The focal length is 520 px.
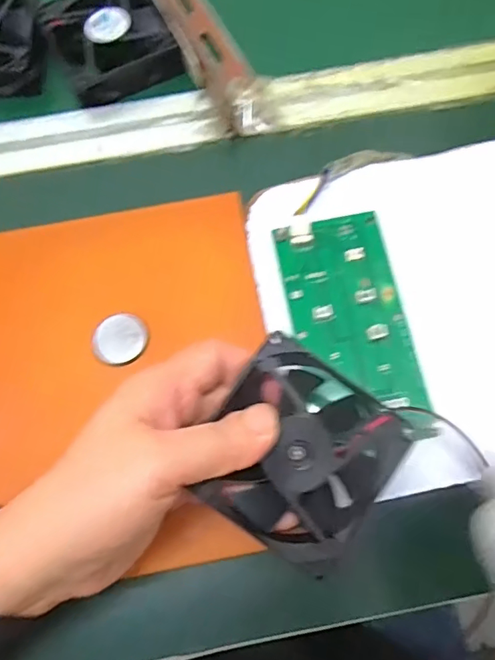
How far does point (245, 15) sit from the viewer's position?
507mm

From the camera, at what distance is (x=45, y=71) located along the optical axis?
1.200 ft

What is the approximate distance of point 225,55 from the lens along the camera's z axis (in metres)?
0.371

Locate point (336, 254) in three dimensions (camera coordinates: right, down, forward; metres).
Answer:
(0.052, -0.045, 0.302)

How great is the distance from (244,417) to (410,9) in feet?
1.653

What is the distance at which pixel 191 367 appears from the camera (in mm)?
236

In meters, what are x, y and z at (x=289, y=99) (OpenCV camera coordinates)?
(0.029, -0.159, 0.356)

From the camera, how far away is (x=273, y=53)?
0.531 meters

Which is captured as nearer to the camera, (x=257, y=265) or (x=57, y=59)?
(x=257, y=265)

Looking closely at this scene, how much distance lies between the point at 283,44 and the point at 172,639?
530mm

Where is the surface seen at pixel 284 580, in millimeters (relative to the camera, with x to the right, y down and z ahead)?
(23, 155, 320)

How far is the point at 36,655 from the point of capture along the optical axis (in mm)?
256

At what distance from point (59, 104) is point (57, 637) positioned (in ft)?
1.130

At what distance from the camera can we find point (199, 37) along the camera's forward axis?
37.4 centimetres

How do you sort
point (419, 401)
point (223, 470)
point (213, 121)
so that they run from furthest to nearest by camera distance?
point (213, 121)
point (419, 401)
point (223, 470)

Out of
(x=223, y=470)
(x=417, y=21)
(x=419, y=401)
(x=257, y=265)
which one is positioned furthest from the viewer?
(x=417, y=21)

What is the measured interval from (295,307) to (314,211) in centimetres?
6.0

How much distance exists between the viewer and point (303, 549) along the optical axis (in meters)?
0.224

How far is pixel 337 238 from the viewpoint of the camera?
305mm

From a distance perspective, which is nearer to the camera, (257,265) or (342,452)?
(342,452)

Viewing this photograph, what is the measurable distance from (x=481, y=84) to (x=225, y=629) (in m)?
0.393

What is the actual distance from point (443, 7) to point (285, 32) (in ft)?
0.532

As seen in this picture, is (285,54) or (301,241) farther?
(285,54)
